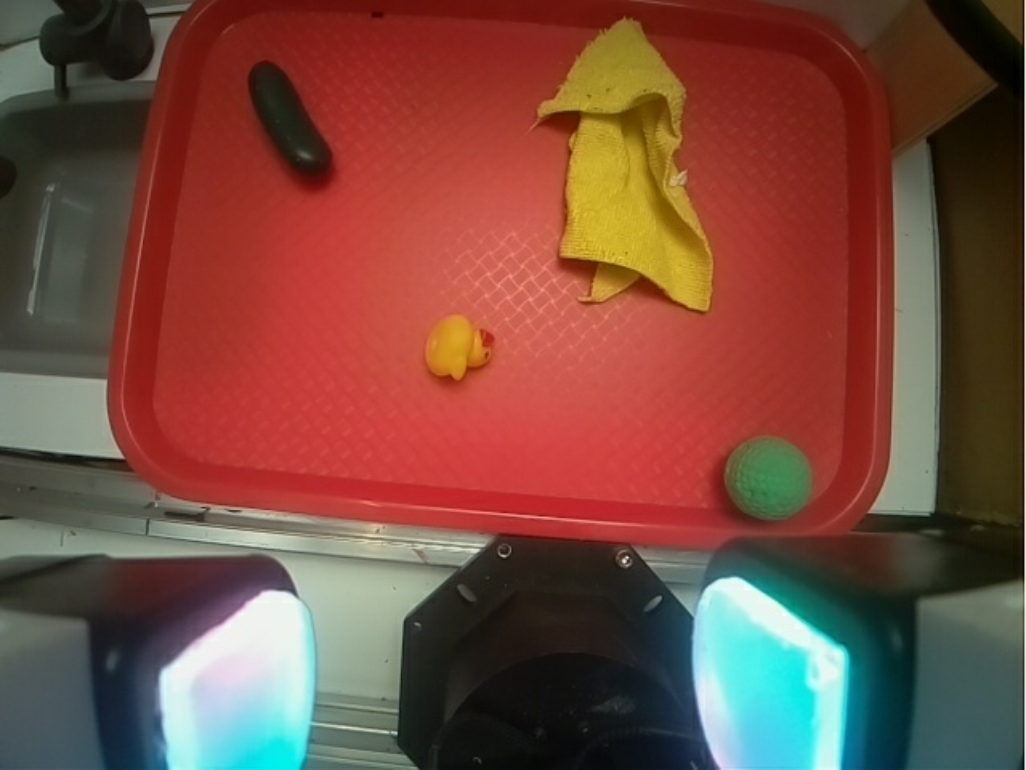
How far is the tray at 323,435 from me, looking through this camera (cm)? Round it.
Roughly 28 cm.

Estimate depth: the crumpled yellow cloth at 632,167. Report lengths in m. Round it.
Roughly 0.28 m.

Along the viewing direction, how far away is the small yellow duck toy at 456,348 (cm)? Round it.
Roughly 27 cm.

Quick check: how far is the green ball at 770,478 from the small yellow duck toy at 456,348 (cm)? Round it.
Roughly 17 cm.

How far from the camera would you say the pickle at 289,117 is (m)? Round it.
Roughly 0.27 m.

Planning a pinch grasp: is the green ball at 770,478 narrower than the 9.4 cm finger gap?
Yes.

